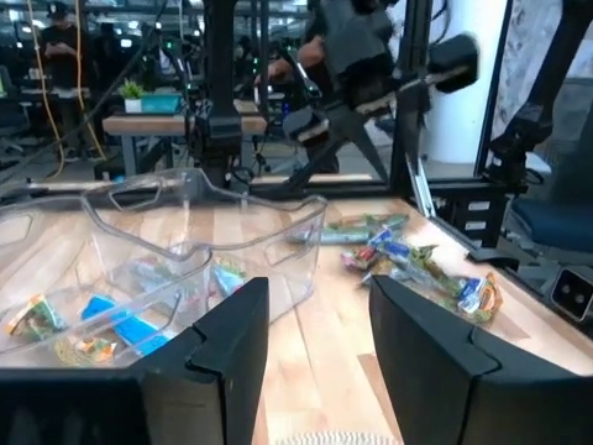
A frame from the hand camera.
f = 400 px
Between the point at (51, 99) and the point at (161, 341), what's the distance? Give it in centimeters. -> They're about 412.9 cm apart.
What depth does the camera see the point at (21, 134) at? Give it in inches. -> Estimated at 154.0 in.
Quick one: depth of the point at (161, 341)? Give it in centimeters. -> Estimated at 34.0 cm.
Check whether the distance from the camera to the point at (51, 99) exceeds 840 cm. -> no
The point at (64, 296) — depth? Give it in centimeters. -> The depth is 44.2 cm.
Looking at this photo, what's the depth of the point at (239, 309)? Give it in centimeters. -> Somewhere near 8.3 cm.
